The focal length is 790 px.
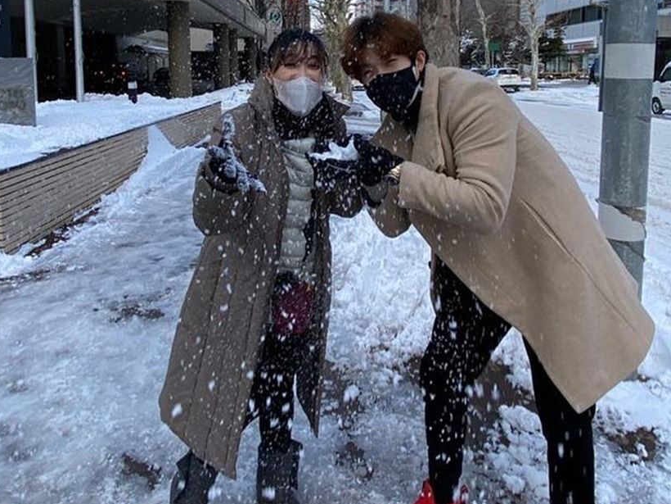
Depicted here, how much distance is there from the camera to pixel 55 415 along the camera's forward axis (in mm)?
3757

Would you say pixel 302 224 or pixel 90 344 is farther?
pixel 90 344

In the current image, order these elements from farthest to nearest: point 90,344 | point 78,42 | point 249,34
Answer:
1. point 249,34
2. point 78,42
3. point 90,344

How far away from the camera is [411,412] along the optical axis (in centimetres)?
384

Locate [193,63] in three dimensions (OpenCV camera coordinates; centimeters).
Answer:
(-958, -1272, 5389)

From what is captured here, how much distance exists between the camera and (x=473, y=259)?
2.36 metres

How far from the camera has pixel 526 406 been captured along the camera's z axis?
383 cm

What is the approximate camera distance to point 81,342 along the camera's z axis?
472 centimetres

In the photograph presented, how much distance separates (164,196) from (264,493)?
24.2ft

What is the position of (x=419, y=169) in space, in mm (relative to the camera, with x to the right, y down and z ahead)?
(231, -227, 2171)

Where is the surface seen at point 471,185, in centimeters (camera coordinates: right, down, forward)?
(36, -18, 211)

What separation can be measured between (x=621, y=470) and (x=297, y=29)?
7.13 feet

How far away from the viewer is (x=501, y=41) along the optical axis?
7327 cm

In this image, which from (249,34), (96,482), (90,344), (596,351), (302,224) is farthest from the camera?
(249,34)

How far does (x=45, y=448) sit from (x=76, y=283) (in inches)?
103

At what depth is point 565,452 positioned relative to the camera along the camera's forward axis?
2431 millimetres

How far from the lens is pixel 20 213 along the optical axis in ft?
22.1

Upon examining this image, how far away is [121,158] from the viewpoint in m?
10.4

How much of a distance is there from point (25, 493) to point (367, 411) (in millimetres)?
1556

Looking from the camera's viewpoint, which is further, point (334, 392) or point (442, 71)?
point (334, 392)

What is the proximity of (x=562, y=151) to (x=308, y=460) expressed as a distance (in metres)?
13.0

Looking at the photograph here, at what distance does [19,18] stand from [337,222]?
31.8 meters

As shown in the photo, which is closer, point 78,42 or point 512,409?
point 512,409
